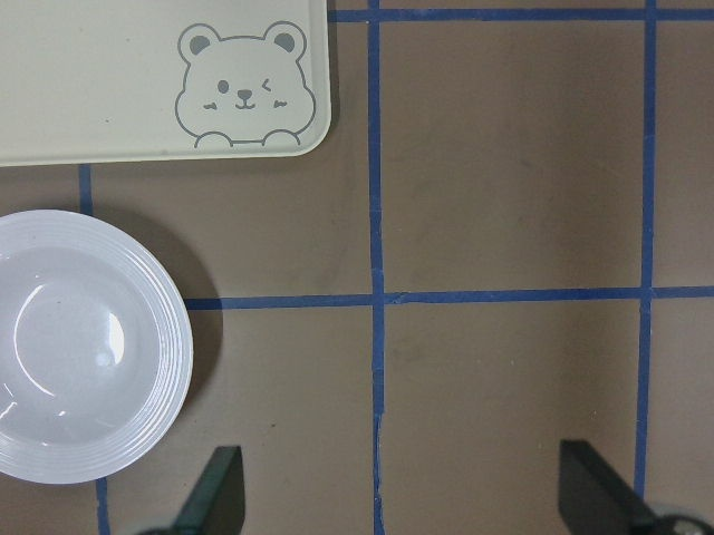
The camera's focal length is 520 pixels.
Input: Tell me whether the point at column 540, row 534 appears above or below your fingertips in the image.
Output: The point at column 540, row 534 appears below the fingertips in the image.
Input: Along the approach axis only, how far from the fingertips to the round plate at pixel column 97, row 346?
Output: 11.2in ahead.
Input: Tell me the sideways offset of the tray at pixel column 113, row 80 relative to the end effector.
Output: Looks like 8.6in left.
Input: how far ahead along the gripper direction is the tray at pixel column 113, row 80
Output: Still 11.4in.
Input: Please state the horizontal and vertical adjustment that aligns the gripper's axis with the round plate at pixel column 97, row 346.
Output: Go 9.4in left and 1.7in down.
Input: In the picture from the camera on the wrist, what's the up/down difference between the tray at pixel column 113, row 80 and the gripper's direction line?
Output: Just 7.2in up.
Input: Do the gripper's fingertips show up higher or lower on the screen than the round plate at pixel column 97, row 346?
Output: The gripper's fingertips are lower in the image.
